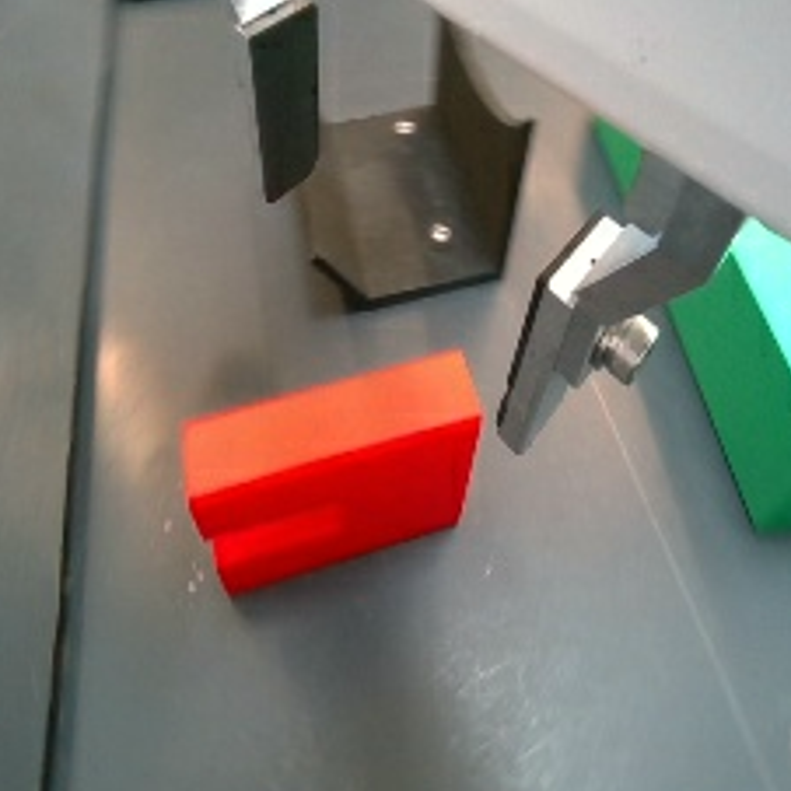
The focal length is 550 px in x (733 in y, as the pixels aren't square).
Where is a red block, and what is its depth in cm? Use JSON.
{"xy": [309, 481], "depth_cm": 18.5}
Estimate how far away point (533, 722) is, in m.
0.202
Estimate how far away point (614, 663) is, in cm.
21.0
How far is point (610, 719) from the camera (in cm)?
20.1
